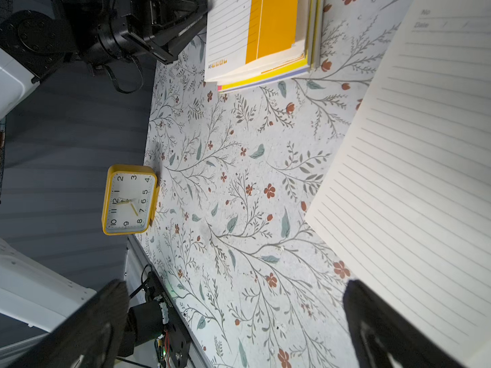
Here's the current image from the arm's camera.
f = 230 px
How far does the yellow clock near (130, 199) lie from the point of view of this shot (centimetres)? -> 51.0
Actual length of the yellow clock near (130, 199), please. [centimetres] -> 15.5
